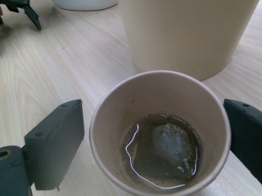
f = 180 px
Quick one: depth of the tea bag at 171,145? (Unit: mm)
Approximately 127 mm.
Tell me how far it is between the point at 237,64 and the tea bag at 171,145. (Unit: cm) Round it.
roughly 15 cm
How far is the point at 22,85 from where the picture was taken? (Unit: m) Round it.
The depth is 0.26 m.
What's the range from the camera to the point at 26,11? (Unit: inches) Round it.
13 in, roughly.
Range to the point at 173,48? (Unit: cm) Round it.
Around 17 cm.
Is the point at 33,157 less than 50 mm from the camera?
nope
